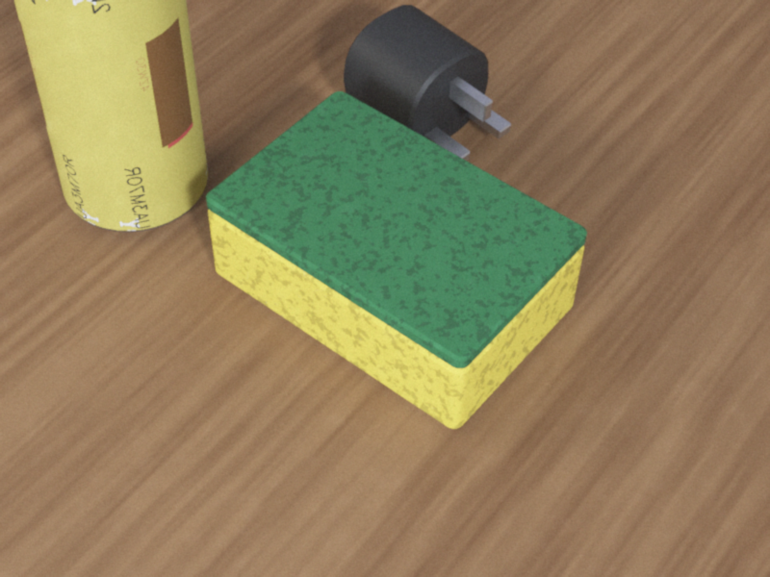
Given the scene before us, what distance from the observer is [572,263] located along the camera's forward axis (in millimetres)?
422

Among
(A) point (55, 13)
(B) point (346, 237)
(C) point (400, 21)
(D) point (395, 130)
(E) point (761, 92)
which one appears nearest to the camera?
(A) point (55, 13)

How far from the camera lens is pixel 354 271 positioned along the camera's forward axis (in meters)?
0.407

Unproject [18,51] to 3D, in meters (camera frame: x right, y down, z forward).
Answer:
(-0.150, -0.097, 0.531)

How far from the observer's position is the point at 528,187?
0.486 m

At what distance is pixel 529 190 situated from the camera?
48.4 cm

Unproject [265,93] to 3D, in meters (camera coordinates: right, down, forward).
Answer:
(-0.048, -0.077, 0.517)

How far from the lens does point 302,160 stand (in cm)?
43.8

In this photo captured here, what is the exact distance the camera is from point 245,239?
16.74 inches

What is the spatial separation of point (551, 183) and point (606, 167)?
0.077 feet

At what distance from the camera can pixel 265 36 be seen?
0.539 metres

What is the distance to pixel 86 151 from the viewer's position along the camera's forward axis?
17.08 inches

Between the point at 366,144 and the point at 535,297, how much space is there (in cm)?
8.2

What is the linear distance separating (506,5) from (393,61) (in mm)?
100

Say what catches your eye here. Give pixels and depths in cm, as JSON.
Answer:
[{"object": "sponge", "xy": [397, 254], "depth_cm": 41.1}]

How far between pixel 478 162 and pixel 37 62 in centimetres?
16.8

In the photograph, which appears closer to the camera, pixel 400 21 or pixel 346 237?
pixel 346 237

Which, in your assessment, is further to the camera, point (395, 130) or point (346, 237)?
point (395, 130)
